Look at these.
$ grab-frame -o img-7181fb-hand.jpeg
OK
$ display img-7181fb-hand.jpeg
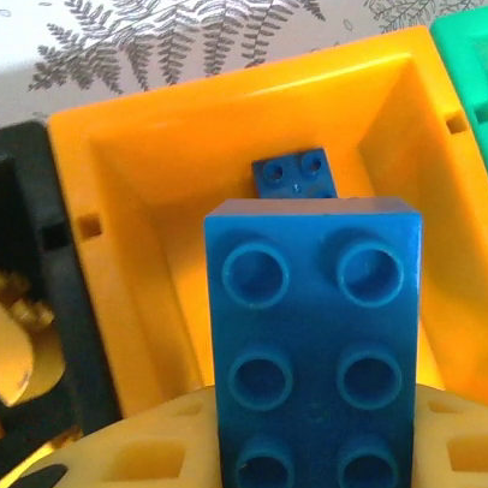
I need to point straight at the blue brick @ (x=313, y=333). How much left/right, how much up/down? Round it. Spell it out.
Zero inches left / one inch up
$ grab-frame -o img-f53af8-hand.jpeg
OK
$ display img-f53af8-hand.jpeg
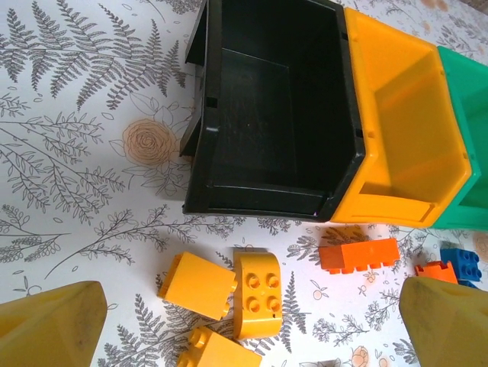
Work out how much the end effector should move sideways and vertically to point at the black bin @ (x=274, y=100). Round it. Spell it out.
One inch right / one inch up
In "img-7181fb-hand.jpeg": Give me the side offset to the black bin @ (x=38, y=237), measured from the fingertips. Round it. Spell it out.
Three inches left
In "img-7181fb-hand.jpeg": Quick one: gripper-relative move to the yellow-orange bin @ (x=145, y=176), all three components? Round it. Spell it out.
Two inches left / one inch up / four inches forward
